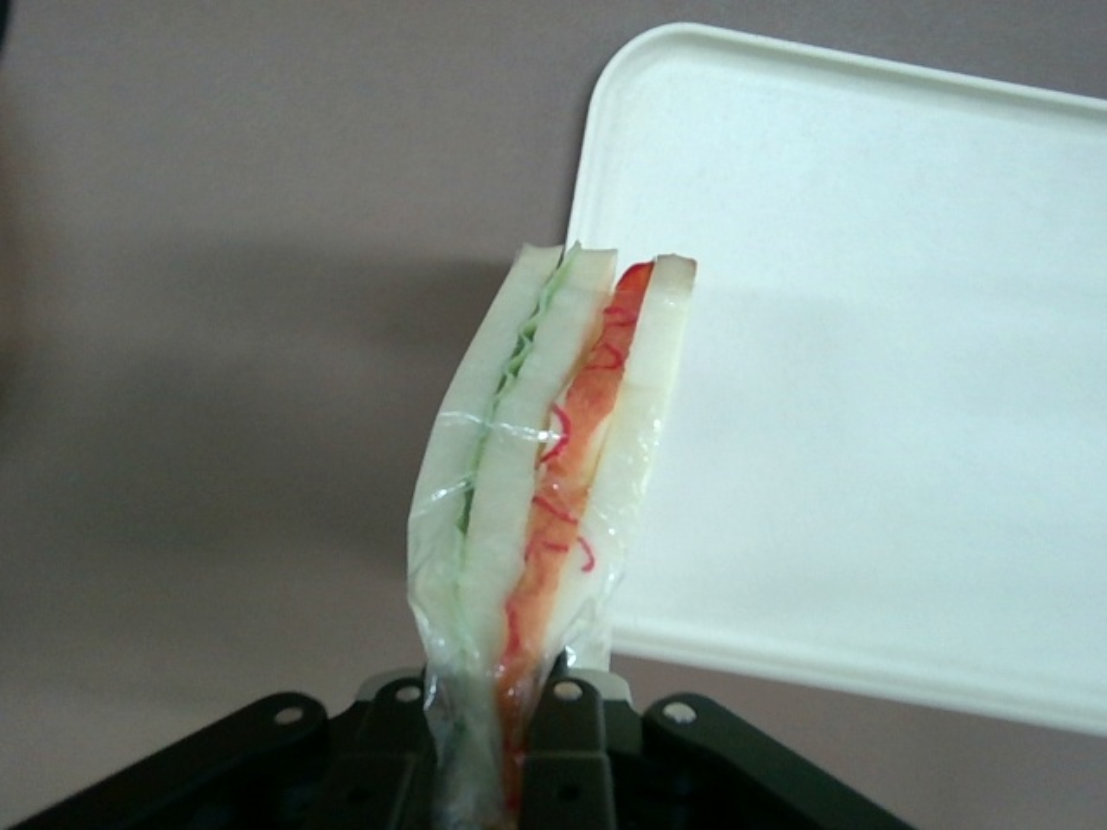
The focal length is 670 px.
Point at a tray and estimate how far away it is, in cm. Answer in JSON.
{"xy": [865, 346], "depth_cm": 28.5}
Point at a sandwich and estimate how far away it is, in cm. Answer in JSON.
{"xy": [556, 467], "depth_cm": 13.3}
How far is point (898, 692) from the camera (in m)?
0.338
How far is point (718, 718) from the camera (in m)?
0.108
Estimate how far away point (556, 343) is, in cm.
15.2
